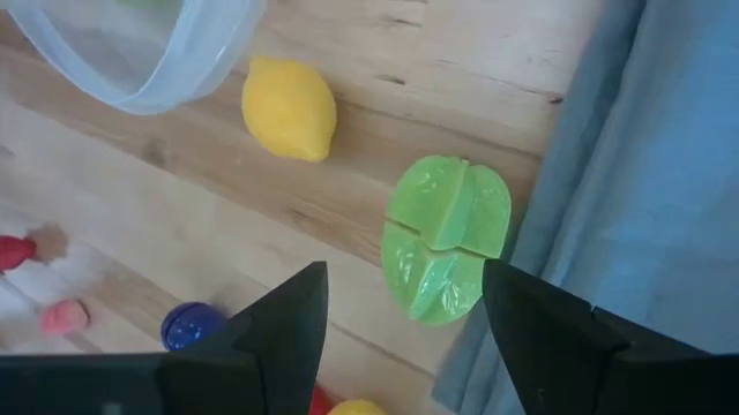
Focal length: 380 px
depth reading for the spot at pixel x=12, y=322:
15 in
viewer distance to the yellow lemon @ x=290, y=106:
7 in
farther object (the spot at pixel x=331, y=257 | the grey cloth @ x=647, y=208):
the spot at pixel x=331, y=257
distance from camera to the spot at pixel x=443, y=311:
6 in
